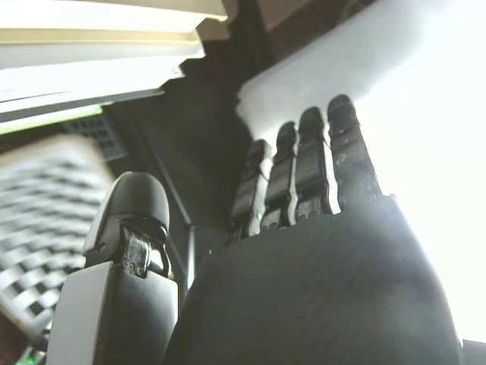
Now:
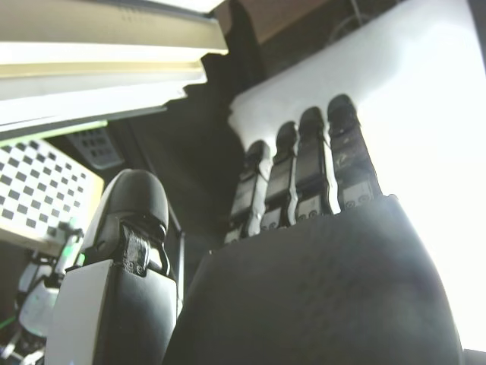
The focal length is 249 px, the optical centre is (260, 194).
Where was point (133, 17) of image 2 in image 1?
out of view
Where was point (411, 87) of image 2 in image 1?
[434, 65]
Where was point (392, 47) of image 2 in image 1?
[413, 22]
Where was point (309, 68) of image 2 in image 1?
[320, 49]
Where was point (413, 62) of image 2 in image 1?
[436, 38]
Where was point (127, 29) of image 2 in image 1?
out of view
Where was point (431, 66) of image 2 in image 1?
[456, 41]
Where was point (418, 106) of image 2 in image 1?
[440, 86]
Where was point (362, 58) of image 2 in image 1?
[379, 35]
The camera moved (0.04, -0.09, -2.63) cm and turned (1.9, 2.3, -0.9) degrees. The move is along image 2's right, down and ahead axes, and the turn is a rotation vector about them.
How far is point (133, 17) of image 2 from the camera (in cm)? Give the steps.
In image 1: out of view, so can't triangulate
Estimated depth ≈ 13.6 cm
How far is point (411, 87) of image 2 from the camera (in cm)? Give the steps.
In image 1: (434, 65)
Lens distortion: small
Corrected for the turn = (434, 65) rotated by (-1.9, -2.3, 0.9) degrees = (419, 81)
Disparity in x = 419 - 411 = 8 px, too small to triangulate
Estimated depth ≈ 51.1 cm
